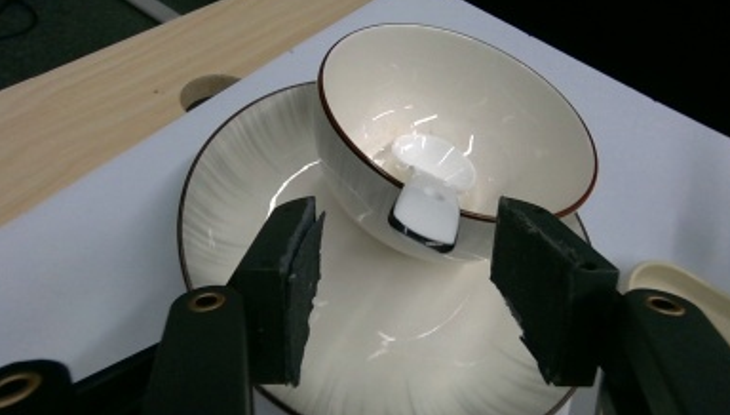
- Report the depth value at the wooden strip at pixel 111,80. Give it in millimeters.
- Around 255 mm.
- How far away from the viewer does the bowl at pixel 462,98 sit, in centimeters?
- Around 20.5 cm.
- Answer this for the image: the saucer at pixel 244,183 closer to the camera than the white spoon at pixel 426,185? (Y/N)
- N.
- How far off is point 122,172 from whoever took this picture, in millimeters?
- Around 194 mm.
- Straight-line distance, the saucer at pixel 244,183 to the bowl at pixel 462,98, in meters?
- Around 0.114 m.
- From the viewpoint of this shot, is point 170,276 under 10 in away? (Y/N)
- Y.
